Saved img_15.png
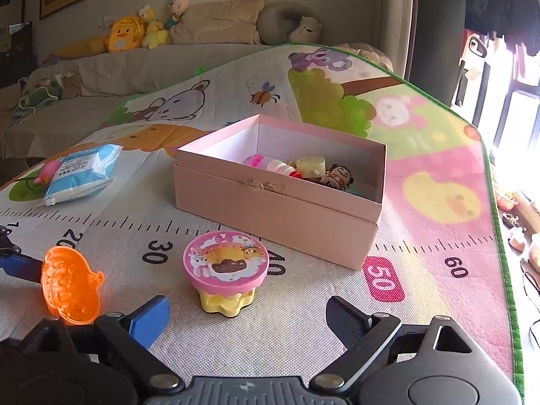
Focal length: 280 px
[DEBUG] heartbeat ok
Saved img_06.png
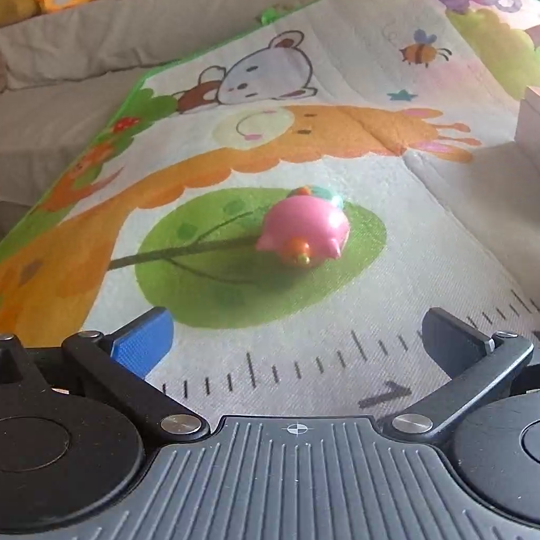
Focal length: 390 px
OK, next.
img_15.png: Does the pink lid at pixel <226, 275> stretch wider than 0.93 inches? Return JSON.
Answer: {"estimate": true}
